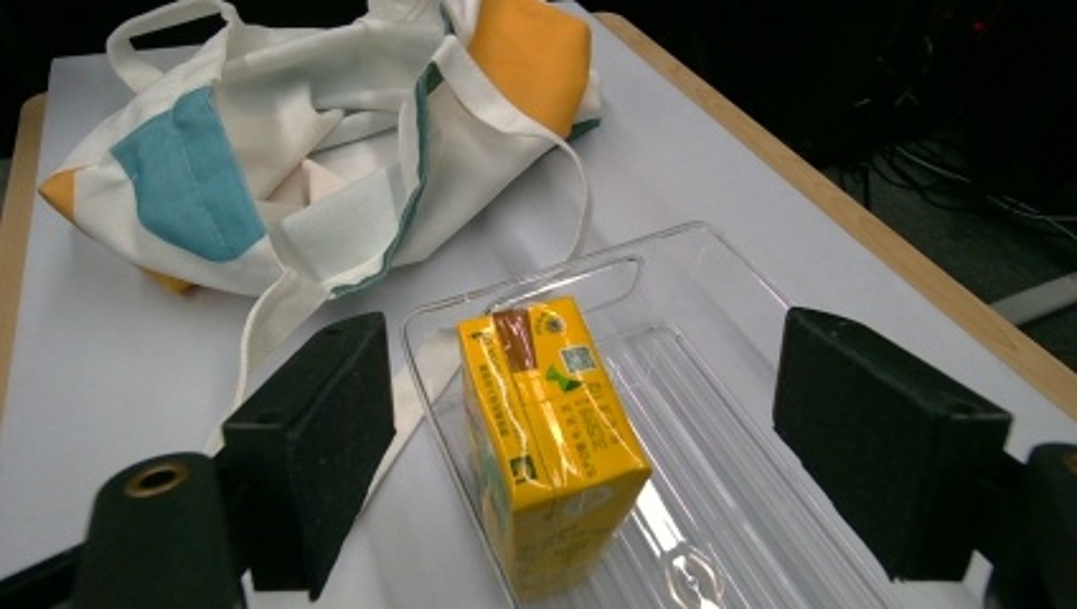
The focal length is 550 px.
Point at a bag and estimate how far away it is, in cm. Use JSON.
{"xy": [298, 158], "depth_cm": 35.8}
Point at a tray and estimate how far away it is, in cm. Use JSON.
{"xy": [730, 539], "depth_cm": 24.9}
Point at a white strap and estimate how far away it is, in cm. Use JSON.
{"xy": [135, 64], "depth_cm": 37.0}
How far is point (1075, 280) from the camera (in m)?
1.318
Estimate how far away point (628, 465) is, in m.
0.147
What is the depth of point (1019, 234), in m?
1.491
